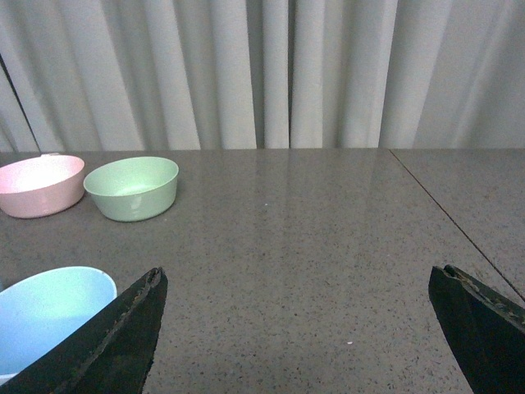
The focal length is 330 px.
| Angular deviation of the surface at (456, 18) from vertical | 3 degrees |
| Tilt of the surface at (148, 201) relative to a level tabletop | 76 degrees |
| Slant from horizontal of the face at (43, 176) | 60 degrees |
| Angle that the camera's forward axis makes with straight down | 61 degrees |
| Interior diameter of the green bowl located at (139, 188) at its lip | 0.12 meters |
